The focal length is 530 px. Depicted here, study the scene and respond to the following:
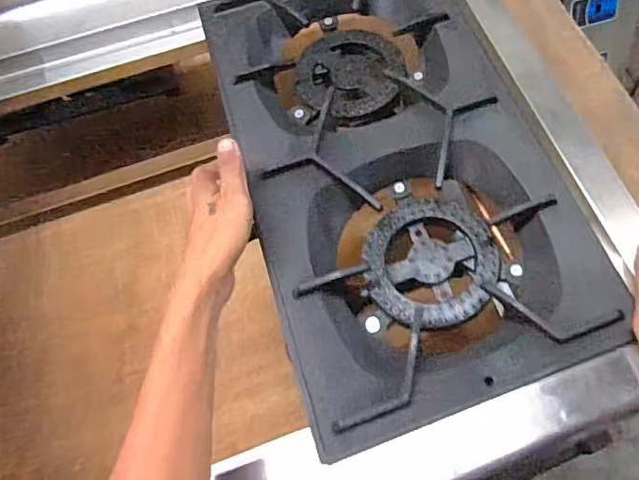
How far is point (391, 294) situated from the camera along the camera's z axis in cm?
50.1

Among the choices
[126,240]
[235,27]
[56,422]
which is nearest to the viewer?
[235,27]

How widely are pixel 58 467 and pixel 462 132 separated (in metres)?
0.651

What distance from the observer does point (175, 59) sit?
3.361 ft

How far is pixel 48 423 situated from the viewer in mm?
776

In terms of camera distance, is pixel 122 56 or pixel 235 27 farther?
pixel 122 56

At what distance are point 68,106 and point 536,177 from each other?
2.591 ft

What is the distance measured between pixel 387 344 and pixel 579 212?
0.216 m

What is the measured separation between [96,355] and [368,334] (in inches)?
18.22

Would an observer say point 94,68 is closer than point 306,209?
No

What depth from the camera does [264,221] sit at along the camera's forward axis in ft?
1.702

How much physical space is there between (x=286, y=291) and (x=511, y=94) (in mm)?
304

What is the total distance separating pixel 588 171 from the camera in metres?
0.472

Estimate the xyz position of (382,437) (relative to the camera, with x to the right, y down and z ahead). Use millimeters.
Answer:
(53, 154, 428)

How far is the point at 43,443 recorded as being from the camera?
2.527 ft

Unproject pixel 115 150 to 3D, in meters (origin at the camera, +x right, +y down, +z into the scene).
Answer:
(-0.363, -0.168, 1.035)

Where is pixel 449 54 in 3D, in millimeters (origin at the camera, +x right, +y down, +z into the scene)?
(145, -205, 558)

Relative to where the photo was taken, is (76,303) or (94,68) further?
(94,68)

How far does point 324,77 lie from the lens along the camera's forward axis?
24.51 inches

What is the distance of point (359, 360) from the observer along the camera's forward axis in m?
0.456

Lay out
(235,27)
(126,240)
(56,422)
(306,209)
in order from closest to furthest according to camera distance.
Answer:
1. (306,209)
2. (235,27)
3. (56,422)
4. (126,240)

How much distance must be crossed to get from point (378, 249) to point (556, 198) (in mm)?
176

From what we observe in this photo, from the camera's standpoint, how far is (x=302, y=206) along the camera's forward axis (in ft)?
1.681
